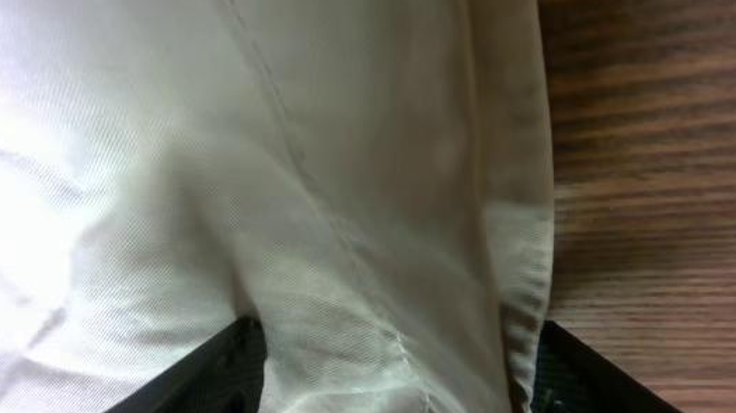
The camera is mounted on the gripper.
Lining the jaws up with the cloth at x=248, y=136 requires a translation of 2.4 cm left and 4.6 cm up.
